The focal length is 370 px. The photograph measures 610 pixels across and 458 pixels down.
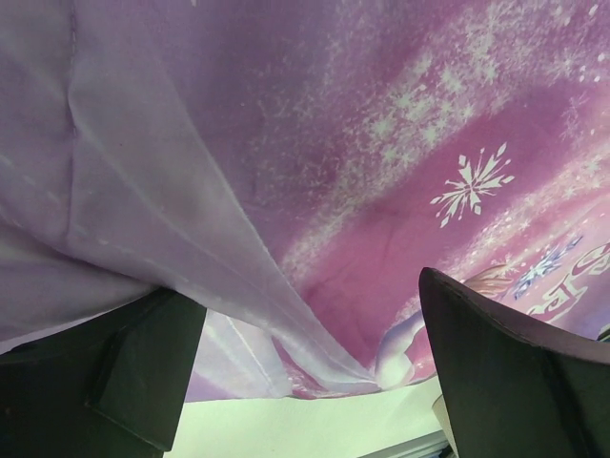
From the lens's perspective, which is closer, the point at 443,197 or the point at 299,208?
the point at 299,208

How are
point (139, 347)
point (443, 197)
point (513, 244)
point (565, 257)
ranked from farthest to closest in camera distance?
point (565, 257) → point (513, 244) → point (443, 197) → point (139, 347)

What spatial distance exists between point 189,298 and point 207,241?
21 millimetres

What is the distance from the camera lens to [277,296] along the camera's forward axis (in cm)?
16.4

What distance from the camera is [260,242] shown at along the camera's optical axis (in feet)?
0.480

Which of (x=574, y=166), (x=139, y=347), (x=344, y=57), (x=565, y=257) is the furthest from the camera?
(x=565, y=257)

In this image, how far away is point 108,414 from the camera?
79 mm

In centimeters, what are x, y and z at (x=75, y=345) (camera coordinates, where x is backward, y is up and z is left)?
(-7.5, -2.4, 4.8)

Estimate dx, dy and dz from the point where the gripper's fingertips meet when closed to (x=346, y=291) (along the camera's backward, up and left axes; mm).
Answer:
(-39, -12, -18)

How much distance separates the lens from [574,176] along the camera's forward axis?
19.7 cm

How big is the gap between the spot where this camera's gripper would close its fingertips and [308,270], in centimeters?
1.8

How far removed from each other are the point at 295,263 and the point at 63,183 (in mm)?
90

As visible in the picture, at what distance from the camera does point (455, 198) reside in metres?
0.173

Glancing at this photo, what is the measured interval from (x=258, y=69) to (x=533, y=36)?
0.106 metres

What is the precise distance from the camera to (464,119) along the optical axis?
0.147 metres

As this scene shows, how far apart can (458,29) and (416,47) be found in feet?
0.055

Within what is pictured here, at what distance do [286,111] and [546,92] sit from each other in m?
0.116

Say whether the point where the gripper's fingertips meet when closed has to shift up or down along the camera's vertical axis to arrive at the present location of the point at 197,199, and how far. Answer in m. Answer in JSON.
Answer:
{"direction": "up", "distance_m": 0.029}

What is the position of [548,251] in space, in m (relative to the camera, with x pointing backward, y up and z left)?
(-0.244, -0.014, -0.158)

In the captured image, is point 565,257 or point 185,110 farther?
point 565,257

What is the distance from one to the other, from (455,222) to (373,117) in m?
0.081

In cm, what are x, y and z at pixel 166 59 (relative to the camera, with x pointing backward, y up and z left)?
(-9.5, 4.4, 3.7)

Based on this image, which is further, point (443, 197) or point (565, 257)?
point (565, 257)

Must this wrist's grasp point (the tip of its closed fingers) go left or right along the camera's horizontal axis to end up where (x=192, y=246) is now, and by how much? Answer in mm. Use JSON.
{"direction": "left", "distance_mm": 43}

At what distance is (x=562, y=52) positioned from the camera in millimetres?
147

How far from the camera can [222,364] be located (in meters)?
0.180

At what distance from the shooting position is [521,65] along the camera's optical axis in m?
0.143
